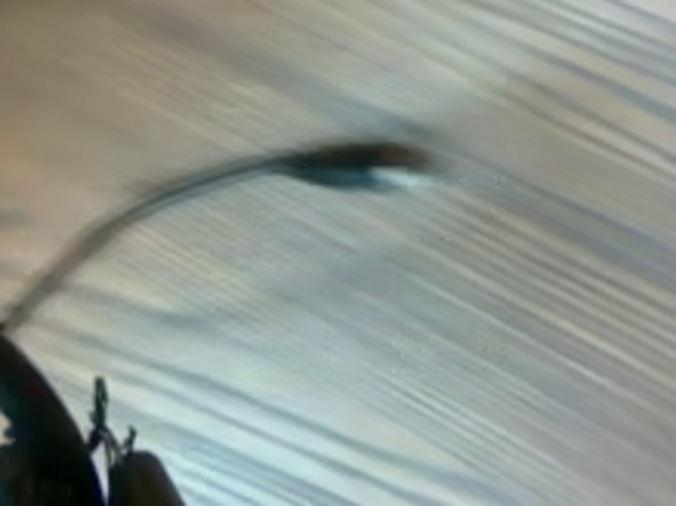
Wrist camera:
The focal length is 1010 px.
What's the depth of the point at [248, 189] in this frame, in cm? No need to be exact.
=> 33 cm.
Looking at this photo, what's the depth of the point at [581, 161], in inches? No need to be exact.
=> 12 in.
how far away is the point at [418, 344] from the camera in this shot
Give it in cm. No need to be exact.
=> 33 cm.
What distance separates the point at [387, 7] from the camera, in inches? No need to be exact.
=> 12 in.
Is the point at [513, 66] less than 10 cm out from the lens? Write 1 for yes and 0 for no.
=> 0
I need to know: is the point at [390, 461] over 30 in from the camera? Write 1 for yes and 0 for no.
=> 0
